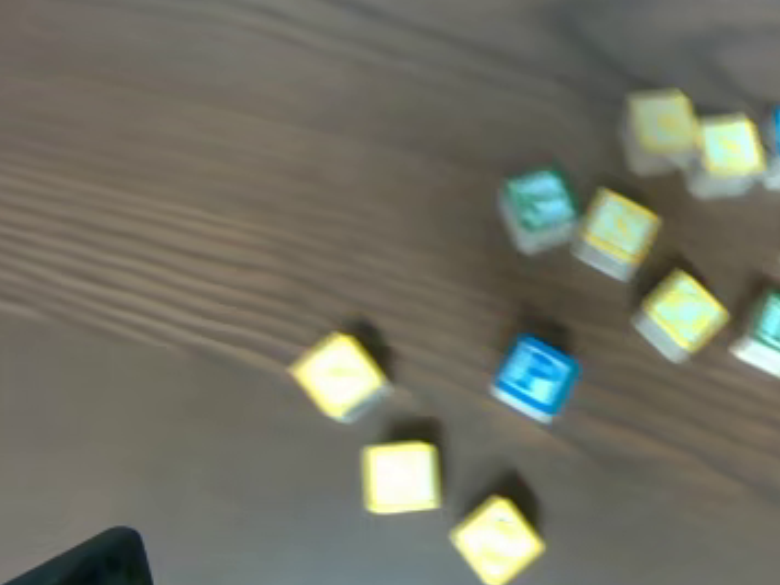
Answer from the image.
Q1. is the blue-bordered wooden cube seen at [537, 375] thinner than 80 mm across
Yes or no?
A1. yes

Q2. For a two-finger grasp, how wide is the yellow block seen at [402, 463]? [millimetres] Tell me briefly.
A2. Around 34 mm across.

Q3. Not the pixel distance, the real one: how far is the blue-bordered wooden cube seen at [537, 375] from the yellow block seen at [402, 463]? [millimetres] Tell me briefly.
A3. ~76 mm

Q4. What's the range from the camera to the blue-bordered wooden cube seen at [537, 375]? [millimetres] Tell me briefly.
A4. I'd estimate 343 mm.

